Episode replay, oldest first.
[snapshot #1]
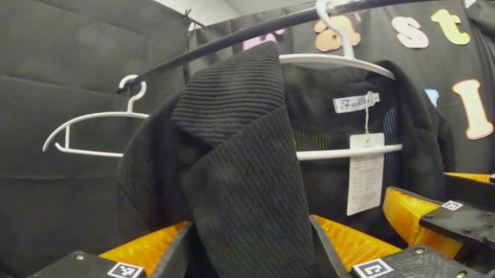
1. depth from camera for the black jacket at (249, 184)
11.8 centimetres
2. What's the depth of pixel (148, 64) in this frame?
100.4 centimetres
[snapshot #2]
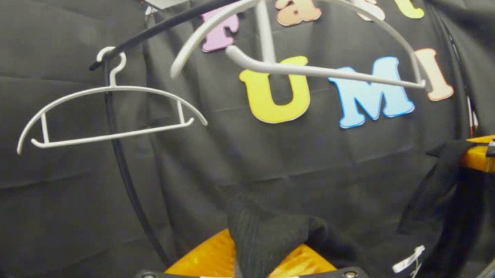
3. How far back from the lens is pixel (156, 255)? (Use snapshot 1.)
9.9 centimetres
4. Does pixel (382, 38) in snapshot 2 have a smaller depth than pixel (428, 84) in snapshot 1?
No
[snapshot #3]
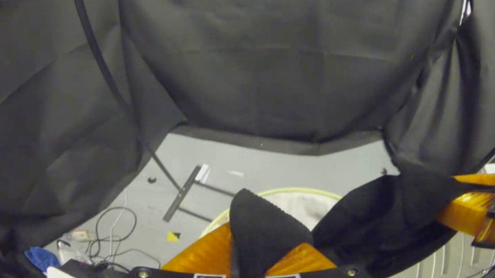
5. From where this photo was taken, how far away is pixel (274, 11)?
69.8 centimetres
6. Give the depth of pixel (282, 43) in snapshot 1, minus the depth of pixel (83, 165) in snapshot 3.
27.7 centimetres
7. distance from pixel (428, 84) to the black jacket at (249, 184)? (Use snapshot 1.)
99.6 centimetres
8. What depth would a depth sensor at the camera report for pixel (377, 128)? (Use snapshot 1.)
21.2 centimetres
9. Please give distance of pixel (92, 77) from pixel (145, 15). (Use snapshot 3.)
38.0 centimetres
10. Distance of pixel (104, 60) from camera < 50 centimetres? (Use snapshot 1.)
No
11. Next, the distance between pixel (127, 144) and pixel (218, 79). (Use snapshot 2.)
54.8 centimetres
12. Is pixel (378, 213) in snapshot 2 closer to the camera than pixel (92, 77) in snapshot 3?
No
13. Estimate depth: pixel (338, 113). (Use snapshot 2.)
87.4 centimetres
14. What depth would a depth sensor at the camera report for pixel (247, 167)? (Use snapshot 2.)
96.1 centimetres
